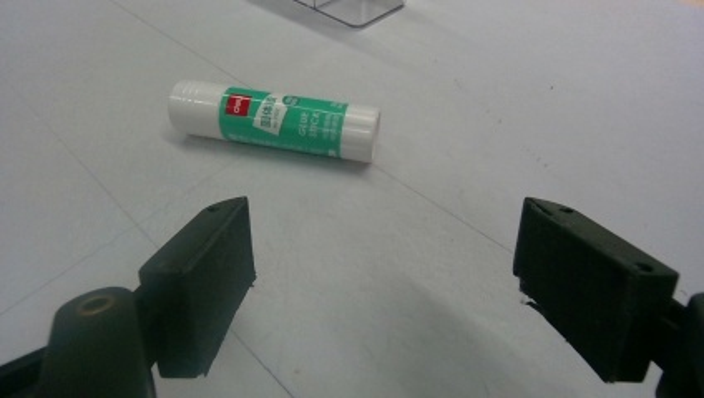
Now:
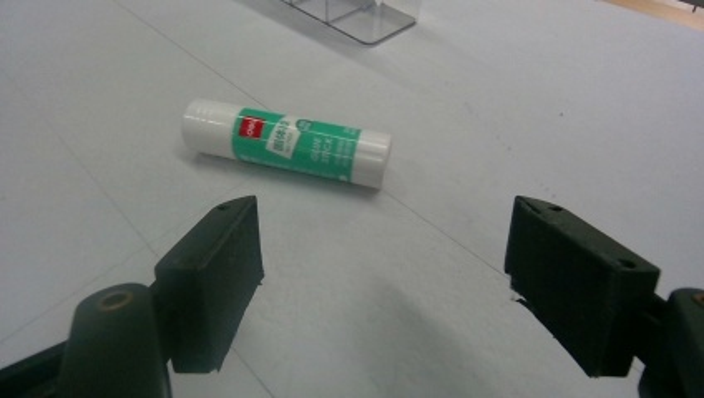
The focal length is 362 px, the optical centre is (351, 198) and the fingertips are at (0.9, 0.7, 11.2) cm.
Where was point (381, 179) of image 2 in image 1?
[370, 153]
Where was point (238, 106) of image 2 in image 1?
[224, 86]
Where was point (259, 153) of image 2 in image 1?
[247, 131]
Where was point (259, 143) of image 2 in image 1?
[246, 120]
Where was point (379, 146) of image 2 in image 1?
[367, 119]
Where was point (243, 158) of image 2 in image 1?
[232, 137]
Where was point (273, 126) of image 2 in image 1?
[259, 103]
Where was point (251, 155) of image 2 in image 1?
[239, 133]
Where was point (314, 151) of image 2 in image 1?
[302, 126]
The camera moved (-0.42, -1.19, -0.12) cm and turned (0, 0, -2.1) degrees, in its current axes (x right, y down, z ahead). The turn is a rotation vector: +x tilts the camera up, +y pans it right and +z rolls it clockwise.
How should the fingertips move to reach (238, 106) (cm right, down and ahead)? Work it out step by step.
In image 1: (224, 86)
Lens distortion: small
Corrected for the turn = (224, 86) rotated by (0, 0, 2.1) degrees = (228, 81)
Shift in y = 81 - 106 = -25 px
Pixels from centre = 81 - 198 = -117 px
Depth = (focal length * move down - pixels from centre * move ahead) / shift = (362 * (-1.19) - (-117) * (-0.12)) / (-25) = (-430.78 - 14.04) / (-25) = -444.82 / (-25) = 17.8 cm
Right of the camera = (x - centre x) * depth / focal length = (238 - 351) * 17.8 / 362 = -5.6 cm
Down from the camera = (y - centre y) * depth / focal length = (106 - 198) * 17.8 / 362 = -4.5 cm
From the fingertips = (right, down, depth) - fingertips = (-5.6, -4.5, 17.8) - (0.9, 0.7, 11.2) = (-6.5, -5.2, 6.6) cm
Between the fingers? no
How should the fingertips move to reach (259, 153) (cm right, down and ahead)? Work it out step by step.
In image 1: (247, 131)
Lens distortion: small
Corrected for the turn = (247, 131) rotated by (0, 0, 2.1) degrees = (250, 127)
Shift in y = 127 - 153 = -26 px
Pixels from centre = 127 - 198 = -71 px
Depth = (focal length * move down - pixels from centre * move ahead) / shift = (362 * (-1.19) - (-71) * (-0.12)) / (-26) = (-430.78 - 8.52) / (-26) = -439.3 / (-26) = 16.9 cm
Right of the camera = (x - centre x) * depth / focal length = (259 - 351) * 16.9 / 362 = -4.3 cm
Down from the camera = (y - centre y) * depth / focal length = (153 - 198) * 16.9 / 362 = -2.1 cm
From the fingertips = (right, down, depth) - fingertips = (-4.3, -2.1, 16.9) - (0.9, 0.7, 11.2) = (-5.2, -2.8, 5.7) cm
Between the fingers? no
